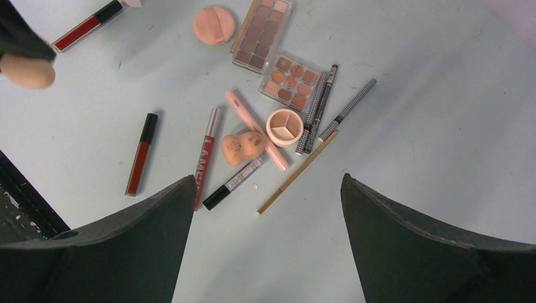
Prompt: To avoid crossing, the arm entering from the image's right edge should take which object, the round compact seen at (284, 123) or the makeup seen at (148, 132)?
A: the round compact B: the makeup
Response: A

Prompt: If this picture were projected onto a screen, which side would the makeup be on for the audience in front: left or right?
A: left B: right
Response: A

